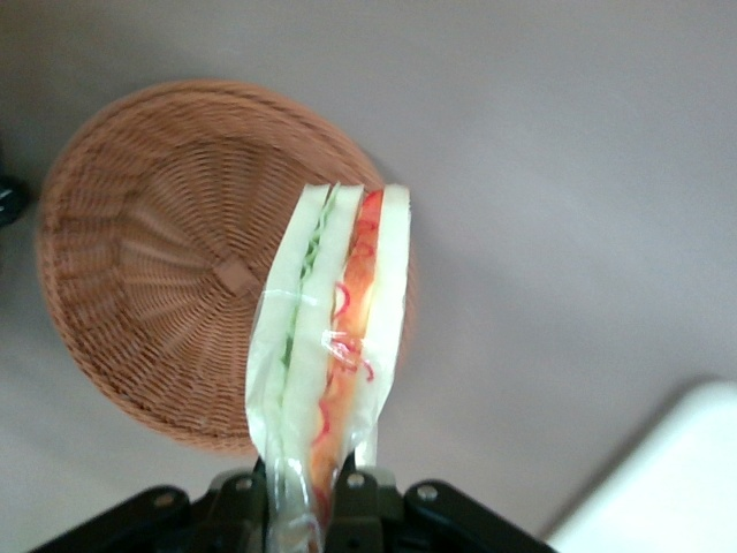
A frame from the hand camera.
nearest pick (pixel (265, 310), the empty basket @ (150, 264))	pixel (265, 310)
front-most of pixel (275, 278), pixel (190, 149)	pixel (275, 278)
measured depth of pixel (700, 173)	339 millimeters
